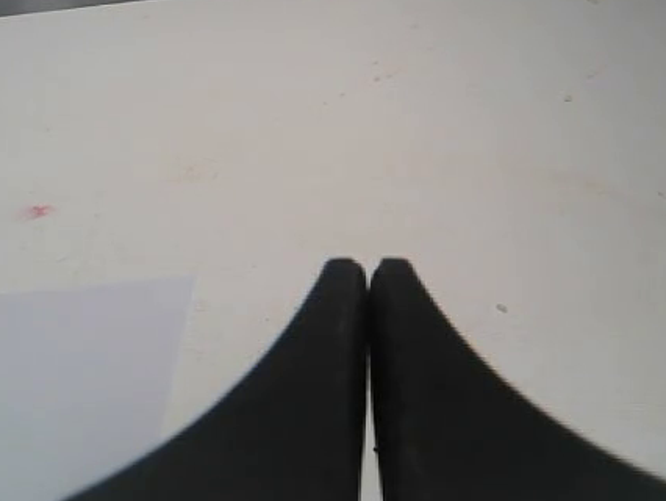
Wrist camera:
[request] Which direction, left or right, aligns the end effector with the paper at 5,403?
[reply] left
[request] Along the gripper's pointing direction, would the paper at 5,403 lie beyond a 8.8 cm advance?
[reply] yep
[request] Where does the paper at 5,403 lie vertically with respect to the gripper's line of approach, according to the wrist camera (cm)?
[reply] down by 14.5 cm
